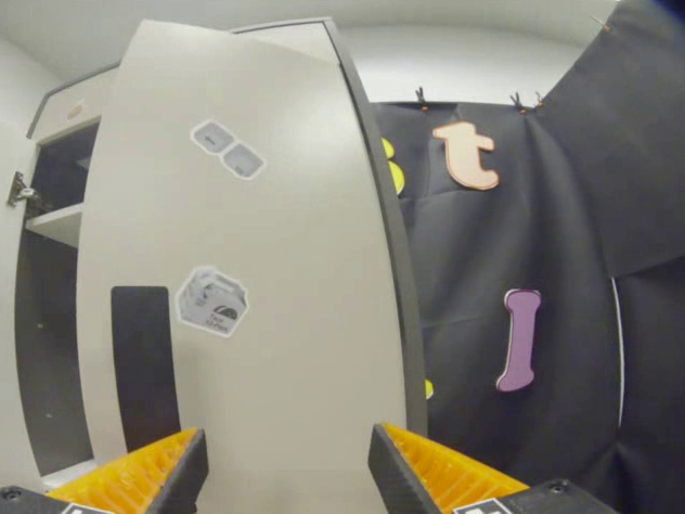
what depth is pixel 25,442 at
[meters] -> Around 0.253 metres
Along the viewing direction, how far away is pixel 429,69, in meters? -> Around 1.194 metres
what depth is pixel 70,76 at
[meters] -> Around 1.359 metres
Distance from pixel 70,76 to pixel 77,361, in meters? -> Around 2.097 metres
